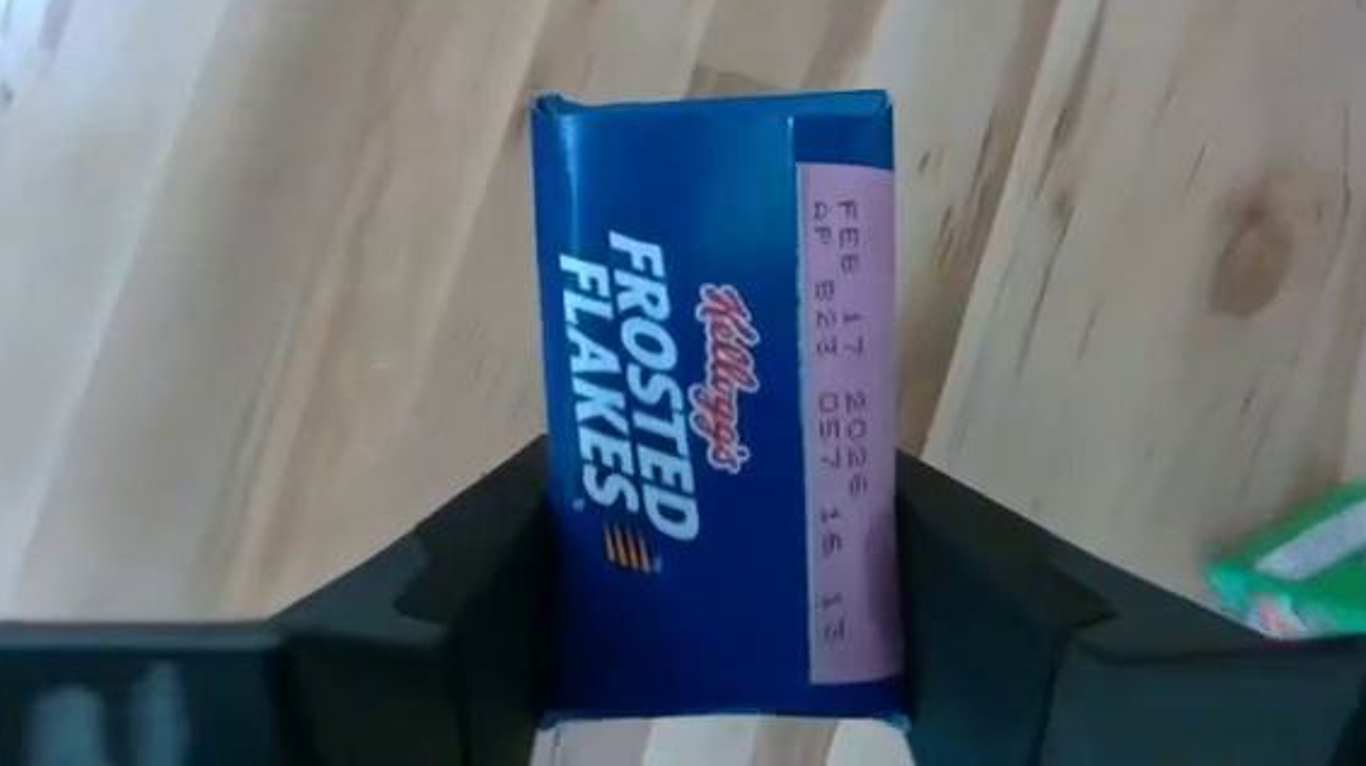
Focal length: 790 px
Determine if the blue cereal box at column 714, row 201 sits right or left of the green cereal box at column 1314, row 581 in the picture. Left.
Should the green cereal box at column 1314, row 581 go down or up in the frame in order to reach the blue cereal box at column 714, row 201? Up.
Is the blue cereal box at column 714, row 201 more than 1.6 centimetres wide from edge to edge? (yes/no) Yes.
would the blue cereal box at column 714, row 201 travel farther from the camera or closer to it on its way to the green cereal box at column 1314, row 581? Farther.
